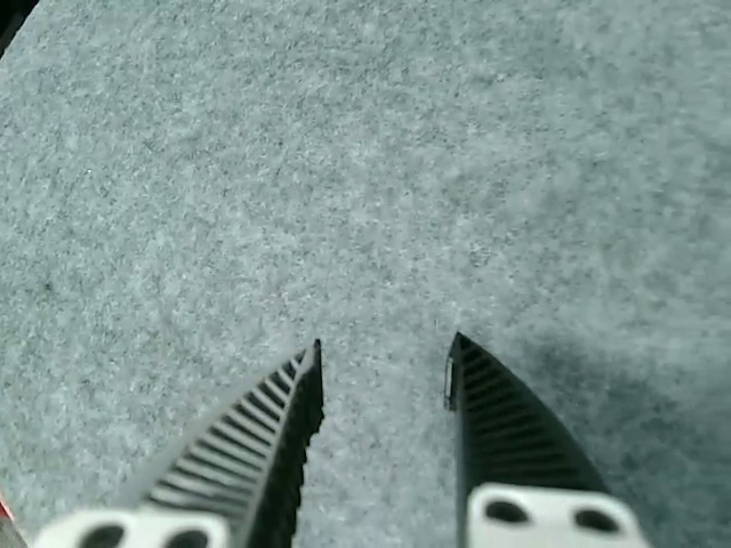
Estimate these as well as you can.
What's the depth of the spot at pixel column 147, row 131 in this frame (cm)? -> 25 cm
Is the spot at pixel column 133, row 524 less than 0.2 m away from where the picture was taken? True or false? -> true
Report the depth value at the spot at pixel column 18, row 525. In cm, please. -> 21 cm
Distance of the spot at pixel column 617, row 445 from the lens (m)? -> 0.14 m
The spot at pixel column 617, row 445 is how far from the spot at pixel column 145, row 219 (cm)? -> 20 cm
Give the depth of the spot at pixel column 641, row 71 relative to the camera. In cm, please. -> 16 cm
